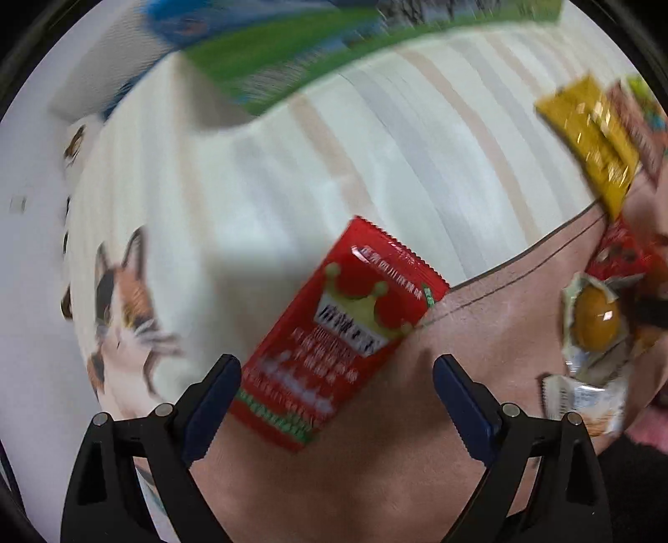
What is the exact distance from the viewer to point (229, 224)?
13.2 cm

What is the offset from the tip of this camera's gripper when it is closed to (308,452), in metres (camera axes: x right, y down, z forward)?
(-0.018, 0.075, 0.007)

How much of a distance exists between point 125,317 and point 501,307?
255 millimetres

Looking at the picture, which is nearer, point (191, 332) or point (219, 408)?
point (219, 408)

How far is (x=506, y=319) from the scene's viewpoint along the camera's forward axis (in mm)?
113

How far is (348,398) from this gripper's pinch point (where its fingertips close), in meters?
0.028

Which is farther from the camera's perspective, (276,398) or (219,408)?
(276,398)

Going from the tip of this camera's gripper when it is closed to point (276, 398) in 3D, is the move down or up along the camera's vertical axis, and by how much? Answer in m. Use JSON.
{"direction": "down", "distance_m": 0.030}

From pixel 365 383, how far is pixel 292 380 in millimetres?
39

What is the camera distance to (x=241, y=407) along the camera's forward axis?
132 mm

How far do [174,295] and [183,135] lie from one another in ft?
0.365

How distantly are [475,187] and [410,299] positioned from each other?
65 millimetres

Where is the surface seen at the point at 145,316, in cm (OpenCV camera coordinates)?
(-13.8, 2.5, 14.7)

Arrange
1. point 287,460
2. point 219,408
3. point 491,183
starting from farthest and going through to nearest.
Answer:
1. point 287,460
2. point 491,183
3. point 219,408

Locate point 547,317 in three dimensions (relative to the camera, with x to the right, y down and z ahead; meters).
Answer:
(0.120, 0.020, 0.107)

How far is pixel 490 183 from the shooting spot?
0.105 m

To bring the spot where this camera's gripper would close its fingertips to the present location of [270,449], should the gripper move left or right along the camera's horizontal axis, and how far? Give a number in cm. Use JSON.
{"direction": "left", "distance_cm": 4.4}

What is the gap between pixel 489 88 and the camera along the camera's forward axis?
0.315ft

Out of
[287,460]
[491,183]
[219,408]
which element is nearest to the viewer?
[219,408]

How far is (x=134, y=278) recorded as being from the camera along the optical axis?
5.73 inches

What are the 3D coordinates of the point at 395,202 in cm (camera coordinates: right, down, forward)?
(2.8, -3.8, 11.6)

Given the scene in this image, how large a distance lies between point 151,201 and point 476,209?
0.664 feet

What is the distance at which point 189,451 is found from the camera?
0.054 metres

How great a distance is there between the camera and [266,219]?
0.129 metres

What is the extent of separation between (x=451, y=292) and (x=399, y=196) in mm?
53

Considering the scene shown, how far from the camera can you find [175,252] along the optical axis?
0.453 feet

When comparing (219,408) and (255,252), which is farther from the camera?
(255,252)
